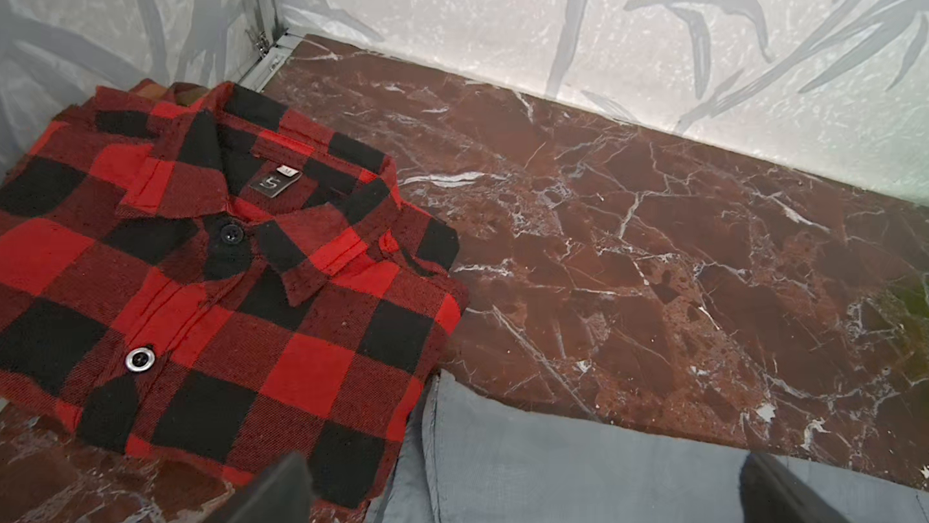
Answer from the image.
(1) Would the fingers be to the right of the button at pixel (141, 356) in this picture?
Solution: yes
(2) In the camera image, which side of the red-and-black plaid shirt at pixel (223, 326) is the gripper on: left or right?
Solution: right
